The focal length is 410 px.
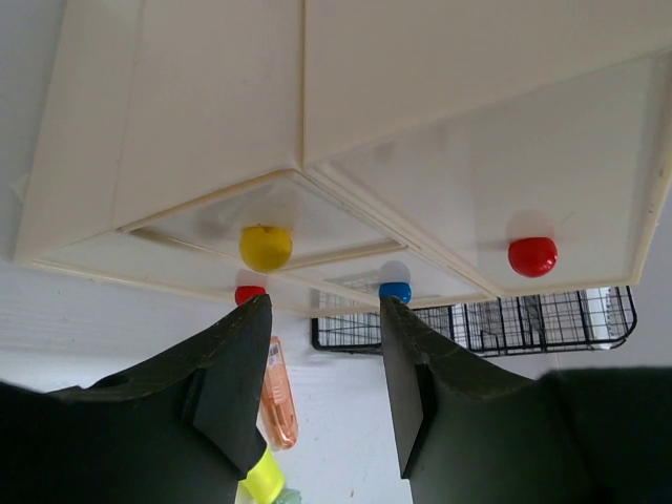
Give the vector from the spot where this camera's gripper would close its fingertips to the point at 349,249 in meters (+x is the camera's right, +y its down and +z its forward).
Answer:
(0.010, -0.020, 0.021)

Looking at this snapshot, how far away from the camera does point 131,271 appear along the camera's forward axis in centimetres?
20.2

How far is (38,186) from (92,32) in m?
0.077

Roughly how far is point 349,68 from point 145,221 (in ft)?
0.270

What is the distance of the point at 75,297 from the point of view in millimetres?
203

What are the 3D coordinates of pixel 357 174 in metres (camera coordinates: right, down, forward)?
(0.005, -0.022, 0.107)

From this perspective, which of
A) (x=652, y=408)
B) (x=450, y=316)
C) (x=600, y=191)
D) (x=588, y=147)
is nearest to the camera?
(x=652, y=408)

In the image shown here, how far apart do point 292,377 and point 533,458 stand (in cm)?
30.9

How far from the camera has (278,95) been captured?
109 mm

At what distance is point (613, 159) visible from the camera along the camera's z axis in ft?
0.326

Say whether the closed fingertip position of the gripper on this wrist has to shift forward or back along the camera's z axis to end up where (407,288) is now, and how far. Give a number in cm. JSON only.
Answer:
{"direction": "forward", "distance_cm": 9.1}

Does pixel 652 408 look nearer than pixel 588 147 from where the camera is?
Yes

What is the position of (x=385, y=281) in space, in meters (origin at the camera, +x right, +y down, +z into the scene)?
(0.026, 0.014, 0.232)

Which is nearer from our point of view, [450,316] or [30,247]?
[30,247]

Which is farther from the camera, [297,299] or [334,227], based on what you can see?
[297,299]

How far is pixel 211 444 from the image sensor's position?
0.082m

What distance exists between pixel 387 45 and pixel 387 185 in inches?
1.37

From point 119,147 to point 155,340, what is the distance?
126mm

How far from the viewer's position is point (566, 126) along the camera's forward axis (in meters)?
0.085

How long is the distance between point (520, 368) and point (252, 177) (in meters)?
0.867

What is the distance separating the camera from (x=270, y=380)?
0.971ft

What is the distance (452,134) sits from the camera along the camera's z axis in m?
0.088

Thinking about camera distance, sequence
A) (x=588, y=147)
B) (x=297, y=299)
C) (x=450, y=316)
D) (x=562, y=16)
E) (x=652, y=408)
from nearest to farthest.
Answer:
(x=652, y=408) < (x=562, y=16) < (x=588, y=147) < (x=297, y=299) < (x=450, y=316)

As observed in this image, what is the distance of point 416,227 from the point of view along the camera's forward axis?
0.483 ft

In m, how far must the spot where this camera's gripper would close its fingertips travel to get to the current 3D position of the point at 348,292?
0.107

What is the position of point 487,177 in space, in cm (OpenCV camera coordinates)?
(4.0, -2.1, 10.9)

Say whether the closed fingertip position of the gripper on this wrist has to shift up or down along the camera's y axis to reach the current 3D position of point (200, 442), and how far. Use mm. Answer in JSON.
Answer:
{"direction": "down", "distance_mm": 18}
